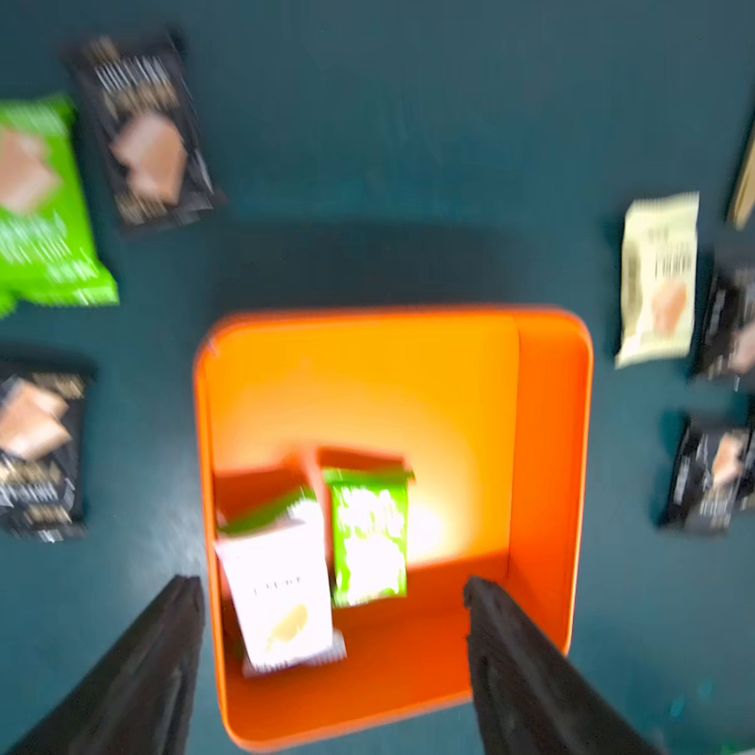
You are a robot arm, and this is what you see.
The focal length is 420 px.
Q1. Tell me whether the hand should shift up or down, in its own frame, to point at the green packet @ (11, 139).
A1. Up.

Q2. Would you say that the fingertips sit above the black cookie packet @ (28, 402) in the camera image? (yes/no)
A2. No.

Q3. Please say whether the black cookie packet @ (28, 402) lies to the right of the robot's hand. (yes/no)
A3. no

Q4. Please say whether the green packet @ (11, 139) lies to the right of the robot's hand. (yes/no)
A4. no

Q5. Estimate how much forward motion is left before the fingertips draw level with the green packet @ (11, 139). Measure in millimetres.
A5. Roughly 135 mm.

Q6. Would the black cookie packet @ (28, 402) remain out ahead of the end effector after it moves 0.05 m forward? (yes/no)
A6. yes

